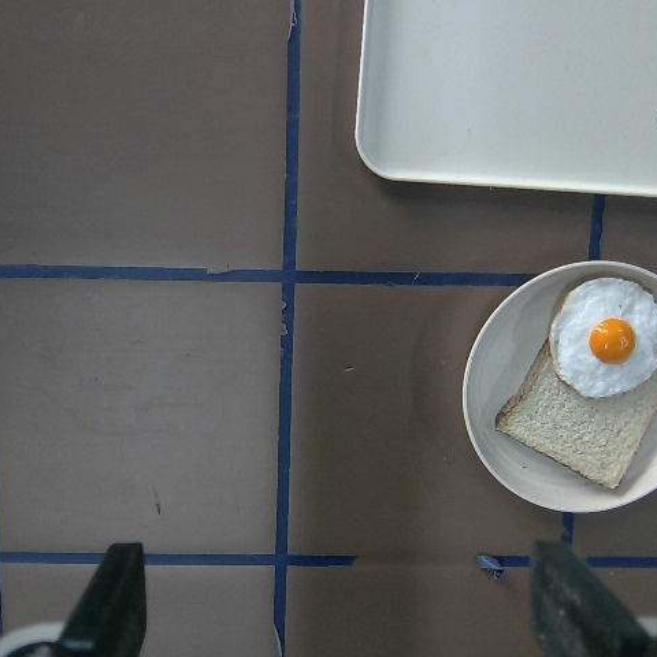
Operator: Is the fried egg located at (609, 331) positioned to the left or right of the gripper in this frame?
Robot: right
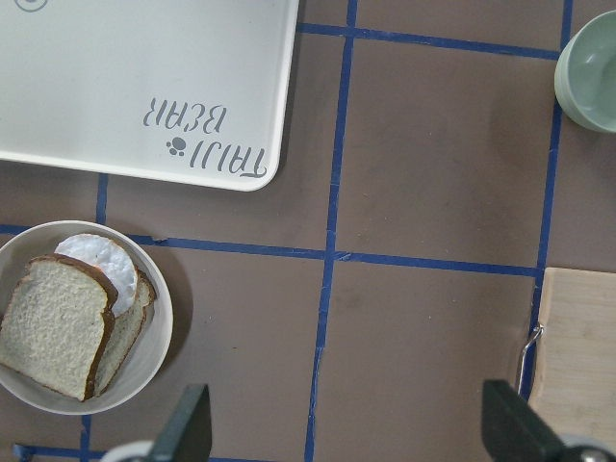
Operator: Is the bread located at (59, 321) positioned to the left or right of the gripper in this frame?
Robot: left
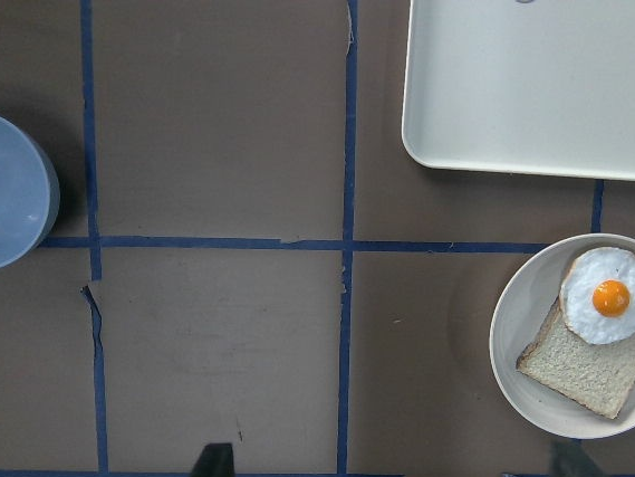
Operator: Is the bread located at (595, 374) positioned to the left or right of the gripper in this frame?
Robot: right
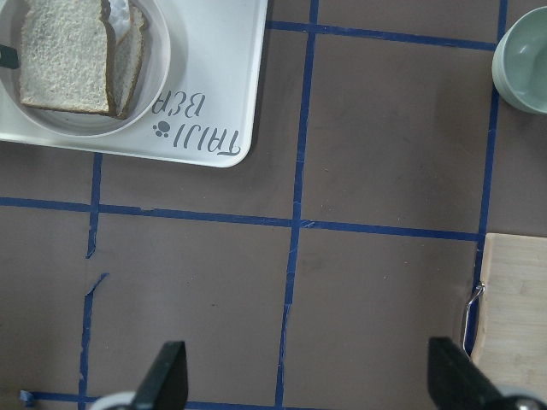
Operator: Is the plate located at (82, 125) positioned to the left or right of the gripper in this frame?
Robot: left
